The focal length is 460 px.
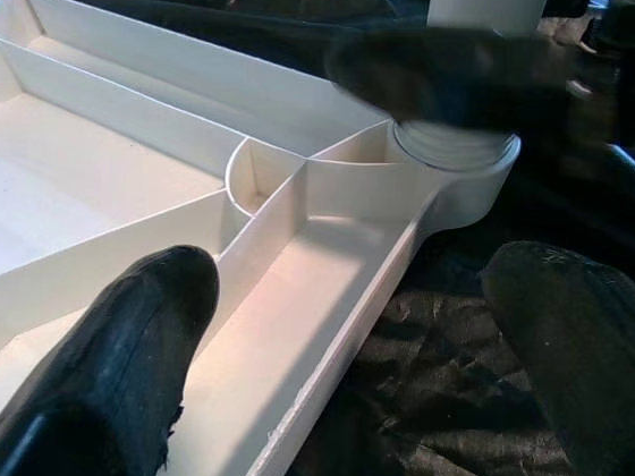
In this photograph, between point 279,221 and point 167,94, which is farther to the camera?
point 167,94

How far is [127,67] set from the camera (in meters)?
0.237

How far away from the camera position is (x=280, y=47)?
0.826ft

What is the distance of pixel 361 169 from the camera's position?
0.150m

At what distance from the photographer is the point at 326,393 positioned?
118mm

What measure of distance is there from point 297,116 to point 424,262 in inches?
3.43

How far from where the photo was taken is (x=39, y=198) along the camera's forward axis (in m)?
0.187

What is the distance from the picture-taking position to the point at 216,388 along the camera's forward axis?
0.435 ft

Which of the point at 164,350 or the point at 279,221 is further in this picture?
the point at 279,221

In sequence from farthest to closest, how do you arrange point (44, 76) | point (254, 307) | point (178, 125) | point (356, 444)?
point (44, 76) > point (178, 125) > point (254, 307) > point (356, 444)

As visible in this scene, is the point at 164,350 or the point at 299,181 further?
the point at 299,181

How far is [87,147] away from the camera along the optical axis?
206mm

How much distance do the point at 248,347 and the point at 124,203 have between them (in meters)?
0.086

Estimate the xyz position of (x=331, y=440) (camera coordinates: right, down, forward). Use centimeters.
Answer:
(0.4, 5.5, 12.3)

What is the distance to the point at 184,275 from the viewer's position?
0.084 m

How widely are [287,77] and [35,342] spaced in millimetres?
138

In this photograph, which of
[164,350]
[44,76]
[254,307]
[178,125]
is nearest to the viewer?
[164,350]

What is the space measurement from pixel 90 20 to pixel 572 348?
0.270 meters

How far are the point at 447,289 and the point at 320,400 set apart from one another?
0.196 ft

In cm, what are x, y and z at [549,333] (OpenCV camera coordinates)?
(4.0, 1.7, 7.9)

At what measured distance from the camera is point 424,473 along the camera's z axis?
0.116m

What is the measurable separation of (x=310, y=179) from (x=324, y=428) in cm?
7.9

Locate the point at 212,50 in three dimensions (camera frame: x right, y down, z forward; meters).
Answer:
(-0.048, -0.086, 0.209)
